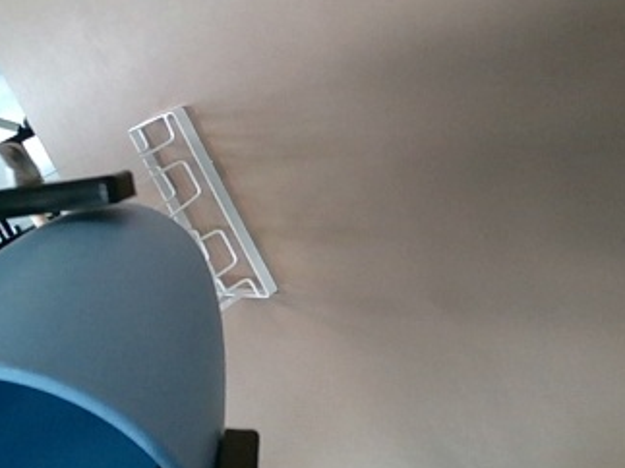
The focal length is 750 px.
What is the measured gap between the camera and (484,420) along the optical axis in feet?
2.204

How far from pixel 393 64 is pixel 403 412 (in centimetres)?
39.0

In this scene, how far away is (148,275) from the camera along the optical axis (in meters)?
0.167

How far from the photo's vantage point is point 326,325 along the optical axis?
798 millimetres

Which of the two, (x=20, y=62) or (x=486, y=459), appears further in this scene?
(x=20, y=62)

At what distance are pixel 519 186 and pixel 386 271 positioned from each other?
0.190 m

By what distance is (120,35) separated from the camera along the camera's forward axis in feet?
2.620

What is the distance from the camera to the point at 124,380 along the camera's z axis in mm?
130

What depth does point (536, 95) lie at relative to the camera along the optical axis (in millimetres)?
449

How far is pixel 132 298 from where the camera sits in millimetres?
155

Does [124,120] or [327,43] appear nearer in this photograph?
[327,43]

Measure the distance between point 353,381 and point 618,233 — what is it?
0.421 metres

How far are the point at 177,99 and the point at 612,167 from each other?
1.566 feet

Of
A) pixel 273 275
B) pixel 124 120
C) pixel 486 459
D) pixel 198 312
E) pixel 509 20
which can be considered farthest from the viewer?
pixel 124 120

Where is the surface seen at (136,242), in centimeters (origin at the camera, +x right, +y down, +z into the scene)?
(-4.3, 0.2, 18.1)

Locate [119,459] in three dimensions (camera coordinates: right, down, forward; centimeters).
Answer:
(-4.9, 5.7, 18.8)

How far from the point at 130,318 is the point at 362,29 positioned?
1.372 ft

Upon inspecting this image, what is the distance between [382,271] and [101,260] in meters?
0.515

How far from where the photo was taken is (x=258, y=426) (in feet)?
3.692

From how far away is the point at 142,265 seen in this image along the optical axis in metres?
0.170

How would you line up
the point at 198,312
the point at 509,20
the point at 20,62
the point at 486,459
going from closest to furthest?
the point at 198,312 → the point at 509,20 → the point at 486,459 → the point at 20,62

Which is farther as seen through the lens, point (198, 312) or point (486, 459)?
point (486, 459)

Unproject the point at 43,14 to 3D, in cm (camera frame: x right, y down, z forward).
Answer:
(-34.6, -28.2, 93.0)
